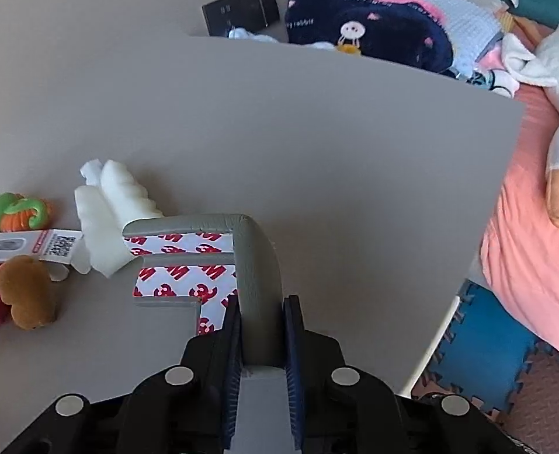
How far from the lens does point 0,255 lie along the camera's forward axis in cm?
18.9

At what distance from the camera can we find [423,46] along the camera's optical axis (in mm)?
449

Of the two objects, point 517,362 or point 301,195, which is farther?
point 517,362

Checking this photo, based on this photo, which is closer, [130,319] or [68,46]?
[130,319]

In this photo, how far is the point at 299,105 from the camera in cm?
29.1

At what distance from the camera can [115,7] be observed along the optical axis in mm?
391

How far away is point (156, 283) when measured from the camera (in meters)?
0.136

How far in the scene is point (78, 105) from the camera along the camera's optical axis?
39.5 cm

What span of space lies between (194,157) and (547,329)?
908 mm

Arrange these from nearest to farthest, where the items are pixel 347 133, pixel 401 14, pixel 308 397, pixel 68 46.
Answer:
1. pixel 308 397
2. pixel 347 133
3. pixel 68 46
4. pixel 401 14

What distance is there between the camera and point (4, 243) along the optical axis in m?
0.198

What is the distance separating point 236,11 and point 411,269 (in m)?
0.557

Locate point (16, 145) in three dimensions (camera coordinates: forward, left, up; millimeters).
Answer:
(363, 340, 105)

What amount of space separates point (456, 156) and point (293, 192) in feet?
0.386

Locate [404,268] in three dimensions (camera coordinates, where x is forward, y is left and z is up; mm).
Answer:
(176, -65, -21)

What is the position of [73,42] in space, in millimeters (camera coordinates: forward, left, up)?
(371, 271, 246)

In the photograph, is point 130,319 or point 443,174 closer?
point 130,319

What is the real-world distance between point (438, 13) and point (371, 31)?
0.149 m

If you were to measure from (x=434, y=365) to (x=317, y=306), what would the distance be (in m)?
0.809

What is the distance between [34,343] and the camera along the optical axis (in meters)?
0.172

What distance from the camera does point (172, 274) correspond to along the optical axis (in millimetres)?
136

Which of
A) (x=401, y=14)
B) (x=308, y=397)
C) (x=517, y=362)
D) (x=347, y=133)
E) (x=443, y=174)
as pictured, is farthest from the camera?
(x=517, y=362)

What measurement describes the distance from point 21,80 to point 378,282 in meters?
0.463
